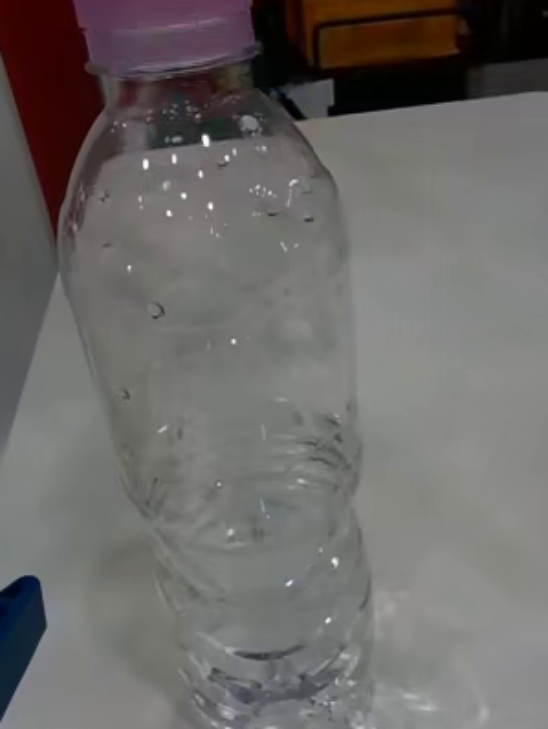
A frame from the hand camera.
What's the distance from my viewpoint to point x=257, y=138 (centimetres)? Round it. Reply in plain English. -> The range from the camera to point x=257, y=138 is 14 centimeters.
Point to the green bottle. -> There isn't a green bottle in this view.
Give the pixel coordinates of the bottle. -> x=220, y=347
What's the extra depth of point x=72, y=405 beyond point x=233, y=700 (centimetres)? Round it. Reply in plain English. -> Along the optical axis, point x=72, y=405 is offset behind point x=233, y=700 by 19 centimeters.
